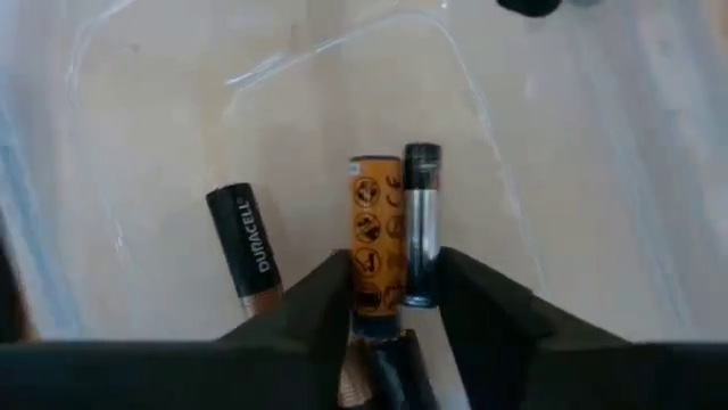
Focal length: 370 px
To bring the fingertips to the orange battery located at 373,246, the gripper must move 0.8 centimeters to the left, 1.2 centimeters up and 1.0 centimeters back.
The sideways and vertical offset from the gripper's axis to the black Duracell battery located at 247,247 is 4.5 centimeters to the left and 0.5 centimeters up.
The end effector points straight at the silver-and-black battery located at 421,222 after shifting 0.5 centimeters to the right and 1.7 centimeters up.
